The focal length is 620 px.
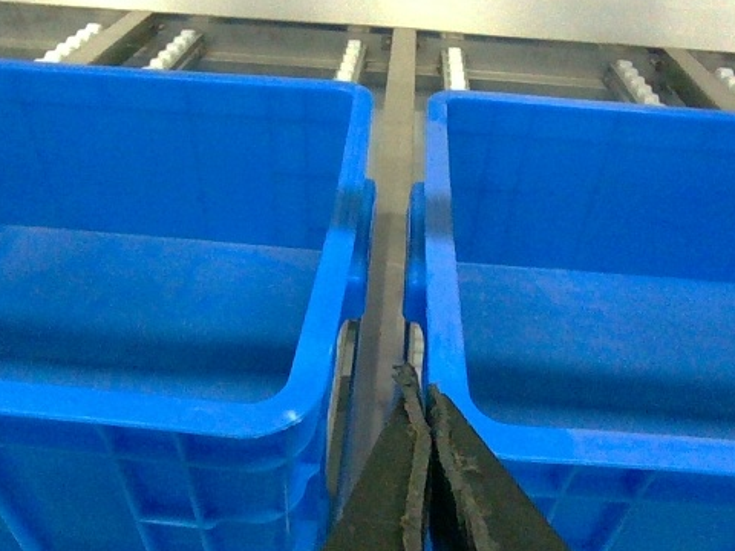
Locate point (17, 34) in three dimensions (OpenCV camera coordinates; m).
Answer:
(-0.613, -0.424, 1.072)

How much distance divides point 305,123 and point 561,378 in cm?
27.4

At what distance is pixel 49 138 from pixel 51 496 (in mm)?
336

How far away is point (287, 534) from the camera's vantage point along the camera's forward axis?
0.29 meters

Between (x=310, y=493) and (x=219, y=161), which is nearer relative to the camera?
(x=310, y=493)

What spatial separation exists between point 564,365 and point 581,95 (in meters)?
0.71

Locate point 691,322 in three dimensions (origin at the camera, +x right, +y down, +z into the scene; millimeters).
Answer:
(269, 39, 513)

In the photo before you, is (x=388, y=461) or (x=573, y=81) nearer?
(x=388, y=461)

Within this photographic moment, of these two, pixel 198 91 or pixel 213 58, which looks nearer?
pixel 198 91

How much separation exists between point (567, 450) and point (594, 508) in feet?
0.14

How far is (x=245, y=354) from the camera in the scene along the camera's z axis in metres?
0.46

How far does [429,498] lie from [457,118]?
16.02 inches

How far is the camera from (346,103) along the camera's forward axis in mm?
461

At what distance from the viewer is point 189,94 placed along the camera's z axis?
1.527ft

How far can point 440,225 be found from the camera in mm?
335

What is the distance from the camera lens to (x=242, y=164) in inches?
19.77

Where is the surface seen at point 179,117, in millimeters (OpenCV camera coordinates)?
(-146, -123, 479)

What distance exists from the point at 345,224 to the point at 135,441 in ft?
0.50

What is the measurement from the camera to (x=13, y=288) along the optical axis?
1.669 ft

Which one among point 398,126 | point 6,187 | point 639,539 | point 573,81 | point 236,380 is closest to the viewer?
point 639,539

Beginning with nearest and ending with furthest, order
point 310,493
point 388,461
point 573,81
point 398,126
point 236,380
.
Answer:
point 388,461, point 310,493, point 236,380, point 398,126, point 573,81

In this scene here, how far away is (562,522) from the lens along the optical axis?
0.813 ft

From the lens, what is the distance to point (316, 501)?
0.32 meters
